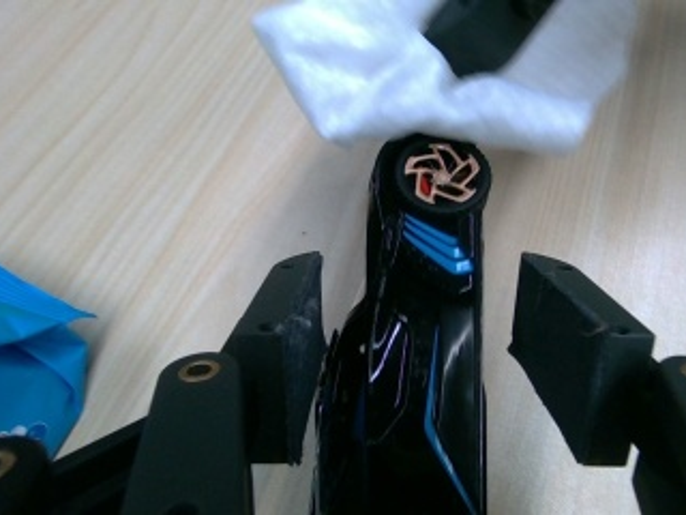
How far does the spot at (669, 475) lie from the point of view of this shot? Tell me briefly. The depth of the spot at (669, 475) is 2.3 inches.
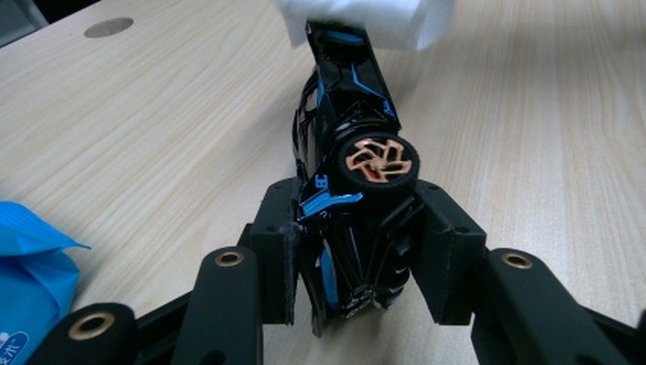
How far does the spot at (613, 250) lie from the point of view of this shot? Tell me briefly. The depth of the spot at (613, 250) is 5.2 inches.
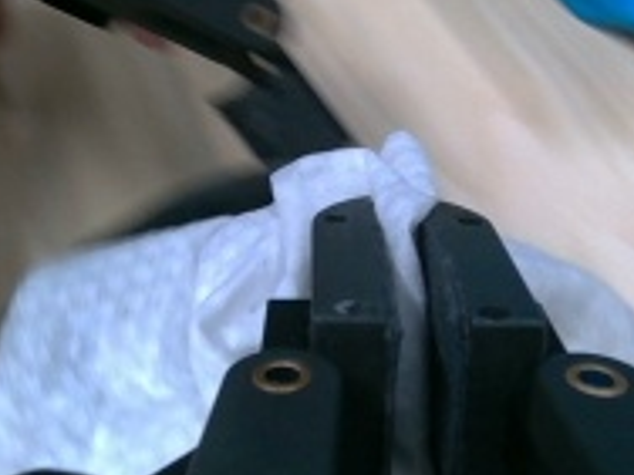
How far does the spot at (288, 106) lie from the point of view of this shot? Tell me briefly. The depth of the spot at (288, 106) is 5.2 inches.
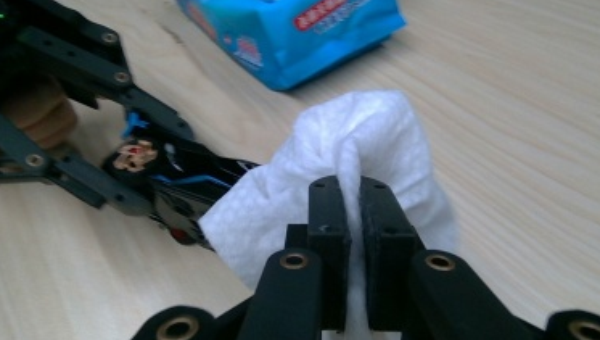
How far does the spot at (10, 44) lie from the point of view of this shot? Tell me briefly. The depth of the spot at (10, 44) is 6.4 inches.
